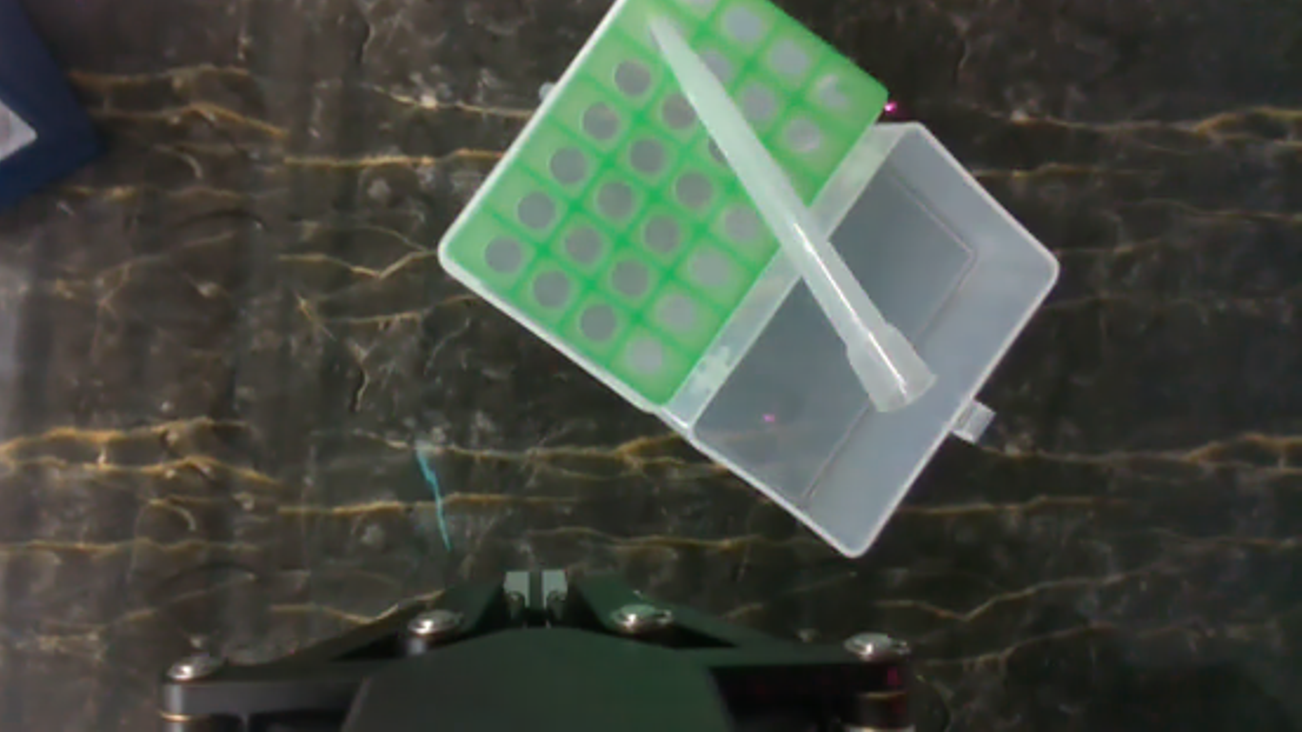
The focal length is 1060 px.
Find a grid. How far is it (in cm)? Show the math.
Location: (613, 238)
Opposite edges: (545, 335), (781, 12)
Size in pixels = sqrt((781 - 545)^2 + (335 - 12)^2) = 400 px
True size ≈ 12.2 cm
Depth = focal length * true size / size in pixels = 1060 * 12.2 / 400 = 32.3 cm
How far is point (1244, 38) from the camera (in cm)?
47.8
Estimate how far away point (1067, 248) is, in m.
0.472
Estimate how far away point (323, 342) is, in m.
0.447
